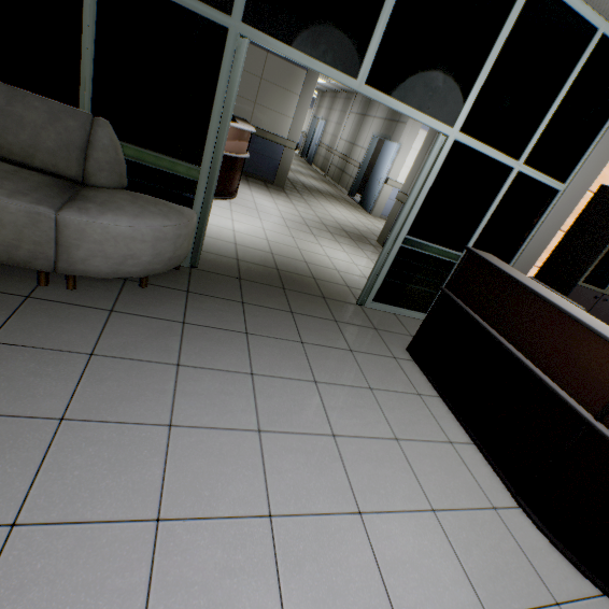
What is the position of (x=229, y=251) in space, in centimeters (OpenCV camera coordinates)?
(-91, -65, 425)

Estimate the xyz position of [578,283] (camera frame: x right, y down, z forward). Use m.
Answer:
(3.24, -0.25, 4.04)

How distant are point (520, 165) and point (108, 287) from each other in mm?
4203

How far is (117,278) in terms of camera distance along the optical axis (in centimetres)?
290

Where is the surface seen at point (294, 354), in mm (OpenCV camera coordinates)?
(-81, 415, 2839)

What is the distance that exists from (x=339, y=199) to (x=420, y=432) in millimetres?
9556

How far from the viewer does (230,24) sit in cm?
263

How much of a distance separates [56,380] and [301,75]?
844cm

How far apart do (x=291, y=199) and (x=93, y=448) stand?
7.45 metres

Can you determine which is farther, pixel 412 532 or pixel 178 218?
pixel 178 218

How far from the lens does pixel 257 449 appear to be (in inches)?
75.6

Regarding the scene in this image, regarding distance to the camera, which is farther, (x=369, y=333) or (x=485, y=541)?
(x=369, y=333)

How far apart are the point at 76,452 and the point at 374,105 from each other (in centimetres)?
1329

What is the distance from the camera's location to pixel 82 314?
2.37 metres

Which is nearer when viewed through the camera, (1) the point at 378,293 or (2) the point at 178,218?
(2) the point at 178,218

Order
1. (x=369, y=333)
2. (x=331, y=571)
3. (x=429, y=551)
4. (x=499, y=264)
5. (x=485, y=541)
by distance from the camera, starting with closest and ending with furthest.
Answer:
(x=331, y=571), (x=429, y=551), (x=485, y=541), (x=499, y=264), (x=369, y=333)

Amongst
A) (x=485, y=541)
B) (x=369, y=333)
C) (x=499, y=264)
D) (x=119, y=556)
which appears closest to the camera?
(x=119, y=556)

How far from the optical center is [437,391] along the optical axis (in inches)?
121

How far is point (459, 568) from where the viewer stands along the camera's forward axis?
1714 mm

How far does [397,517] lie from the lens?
185 cm

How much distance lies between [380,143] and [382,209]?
345 centimetres

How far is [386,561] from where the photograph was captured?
1.62 m

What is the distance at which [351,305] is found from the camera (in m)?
4.14
